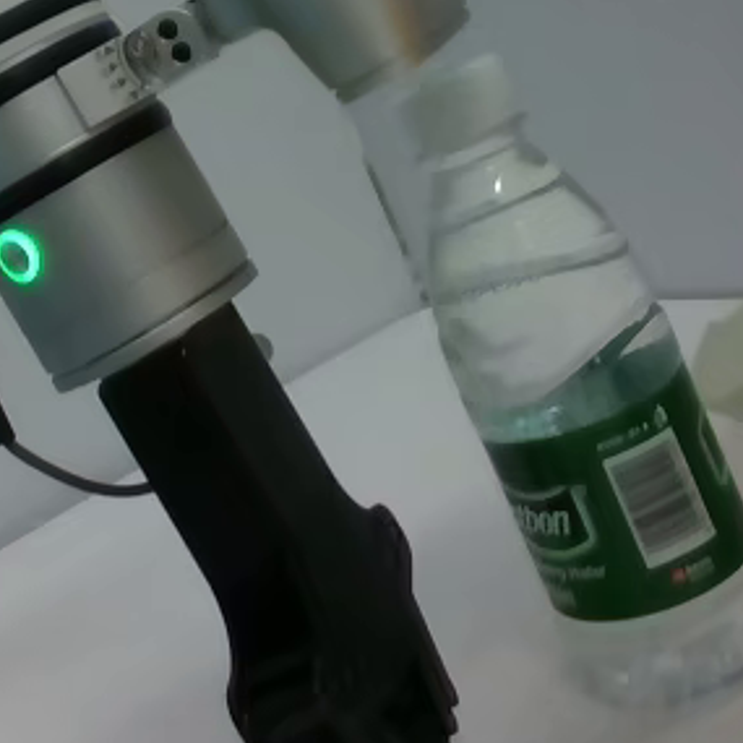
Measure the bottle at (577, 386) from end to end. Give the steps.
Physical size: about 17.6 cm
Edge pixels: (454, 72), (700, 698)
Size in the image = sqrt((700 - 454)^2 + (698 - 72)^2) = 673 px
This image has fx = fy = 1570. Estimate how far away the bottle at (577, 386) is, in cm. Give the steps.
Depth = focal length * physical size / size in the image = 1570 * 17.6 / 673 = 41.1 cm
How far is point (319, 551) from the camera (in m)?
0.360
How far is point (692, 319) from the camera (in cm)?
72.3
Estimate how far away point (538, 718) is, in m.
0.448
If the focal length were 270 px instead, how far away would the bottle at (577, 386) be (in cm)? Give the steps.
Depth = focal length * physical size / size in the image = 270 * 17.6 / 673 = 7.1 cm
